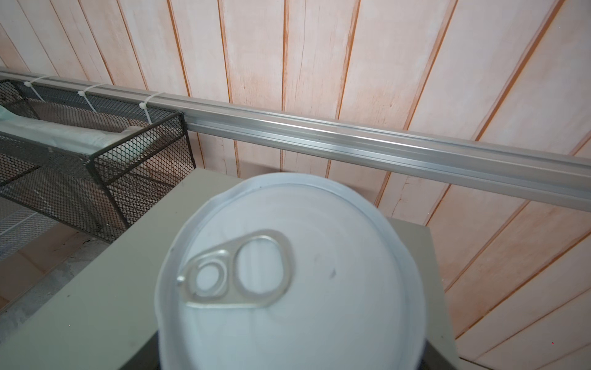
1. Depth of the spot at (108,174) from the viewer, in inches?
7.1
2. Depth of the spot at (146,220) from the viewer, in inches?
6.2
3. Depth of the spot at (181,125) from the viewer, in inches?
9.9
4. Depth of the spot at (54,304) from the viewer, in inches?
4.4
5. Depth of the spot at (75,96) from the viewer, in inches?
11.5
6. Depth of the spot at (78,243) from the viewer, in inches?
22.1
7. Tell me if the spot at (174,32) is beyond 4 in from the camera. Write 1 for yes and 0 for no.
1
